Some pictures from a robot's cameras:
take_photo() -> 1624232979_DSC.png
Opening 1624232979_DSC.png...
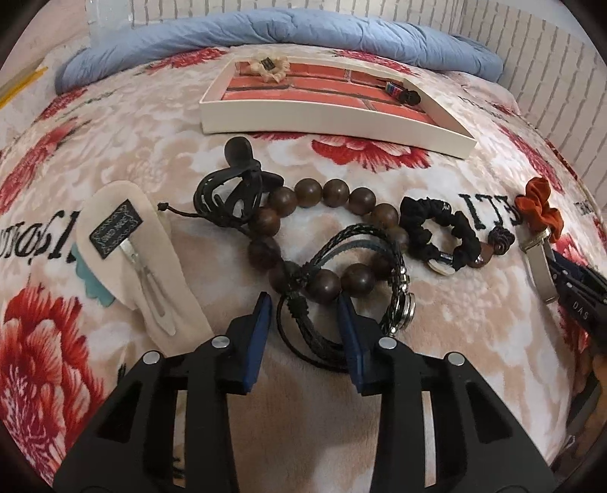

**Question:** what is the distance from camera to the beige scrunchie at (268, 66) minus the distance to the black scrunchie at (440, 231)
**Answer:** The beige scrunchie at (268, 66) sits 137 mm further back.

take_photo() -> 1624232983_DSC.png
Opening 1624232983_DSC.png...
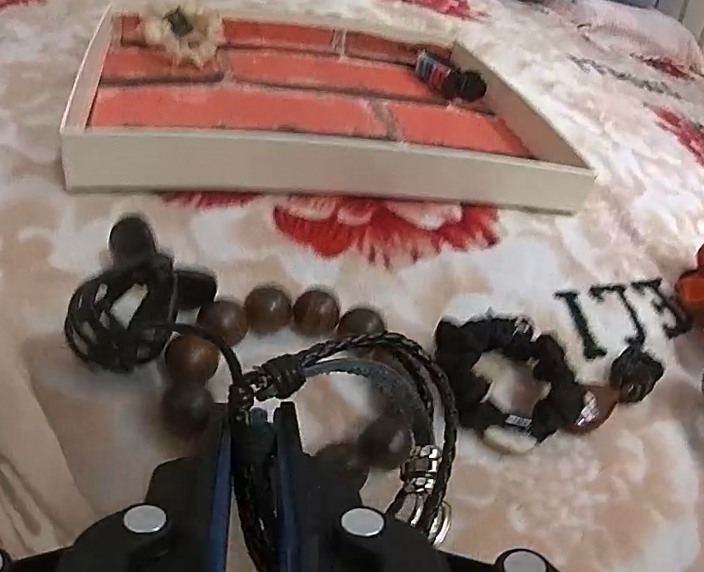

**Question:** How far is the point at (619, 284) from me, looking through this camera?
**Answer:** Around 298 mm.

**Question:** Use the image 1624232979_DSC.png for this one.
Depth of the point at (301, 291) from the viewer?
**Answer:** Somewhere near 114 mm.

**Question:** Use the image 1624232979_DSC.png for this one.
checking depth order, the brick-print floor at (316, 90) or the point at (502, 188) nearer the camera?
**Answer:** Closer: the point at (502, 188)

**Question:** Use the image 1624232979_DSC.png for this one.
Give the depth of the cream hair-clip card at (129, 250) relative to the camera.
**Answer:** Roughly 100 mm from the viewpoint.

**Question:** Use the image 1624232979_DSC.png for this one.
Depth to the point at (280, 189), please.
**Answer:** It's 143 mm away.

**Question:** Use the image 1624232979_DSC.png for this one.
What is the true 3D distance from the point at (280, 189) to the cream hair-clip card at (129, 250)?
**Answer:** approx 97 mm

